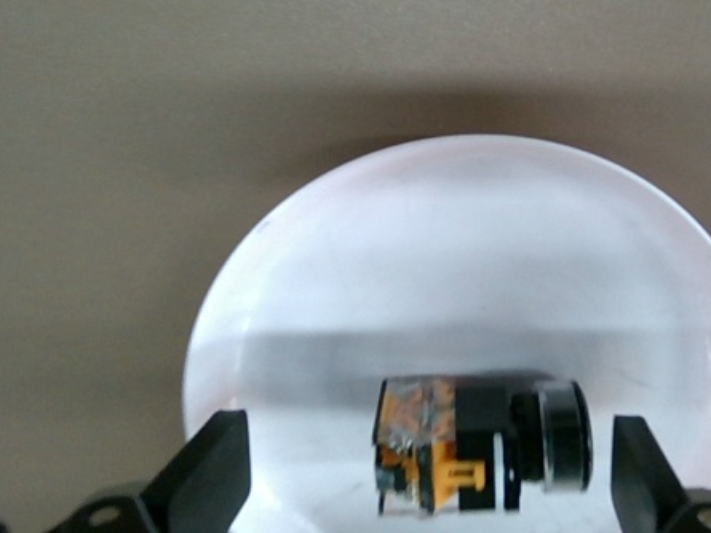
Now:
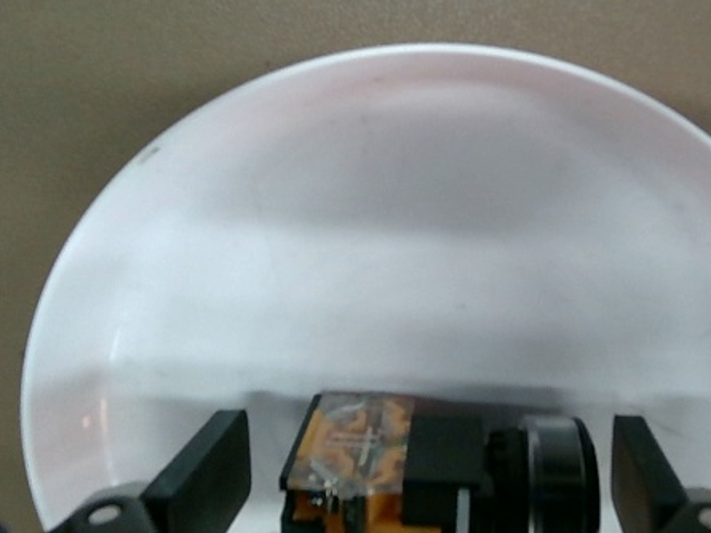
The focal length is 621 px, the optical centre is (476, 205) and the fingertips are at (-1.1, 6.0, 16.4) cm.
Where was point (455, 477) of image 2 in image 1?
[491, 427]
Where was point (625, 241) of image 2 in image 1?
[596, 250]
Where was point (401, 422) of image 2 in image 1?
[448, 394]
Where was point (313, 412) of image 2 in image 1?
[384, 392]
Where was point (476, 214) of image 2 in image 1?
[488, 241]
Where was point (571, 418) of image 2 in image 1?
[568, 382]
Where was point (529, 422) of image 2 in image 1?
[539, 386]
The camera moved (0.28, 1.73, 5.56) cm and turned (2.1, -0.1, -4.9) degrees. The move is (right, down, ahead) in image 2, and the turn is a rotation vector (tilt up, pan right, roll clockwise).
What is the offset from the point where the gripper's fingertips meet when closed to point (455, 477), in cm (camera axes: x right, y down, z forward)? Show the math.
Same point in image 1: (491, 427)
Lens distortion: small
With the camera's turn undone = (491, 427) rotated by (-2.1, 0.1, 4.9) degrees = (472, 454)
Parallax in y = 454 − 477 = -23 px
Pixels from centre = 454 − 205 = 249 px
Depth = (focal length × move down − pixels from centre × move ahead) / parallax = (621 × 1.73 − 249 × 5.56) / (-23) = (1074.33 − 1384.44) / (-23) = -310.11 / (-23) = 13.5 cm
Right of the camera = (x − centre x) × depth / focal length = (455 − 476) × 13.5 / 621 = -0.5 cm
Down from the camera = (y − centre y) × depth / focal length = (477 − 205) × 13.5 / 621 = 5.9 cm
Offset = (right, down, depth) − fingertips = (-0.5, 5.9, 13.5) − (-1.1, 6.0, 16.4) = (0.6, -0.1, -2.9) cm
Between the fingers? maybe
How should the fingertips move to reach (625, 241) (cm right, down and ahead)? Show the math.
Same point in image 1: (596, 250)
Lens distortion: small
With the camera's turn undone = (596, 250) rotated by (-2.1, 0.1, 4.9) degrees = (592, 283)
Parallax in y = 283 − 241 = 42 px
Pixels from centre = 283 − 205 = 78 px
Depth = (focal length × move down − pixels from centre × move ahead) / parallax = (621 × 1.73 − 78 × 5.56) / 42 = (1074.33 − 433.68) / 42 = 640.65 / 42 = 15.3 cm
Right of the camera = (x − centre x) × depth / focal length = (625 − 476) × 15.3 / 621 = 3.7 cm
Down from the camera = (y − centre y) × depth / focal length = (241 − 205) × 15.3 / 621 = 0.9 cm
Offset = (right, down, depth) − fingertips = (3.7, 0.9, 15.3) − (-1.1, 6.0, 16.4) = (4.8, -5.1, -1.1) cm
Between the fingers? no
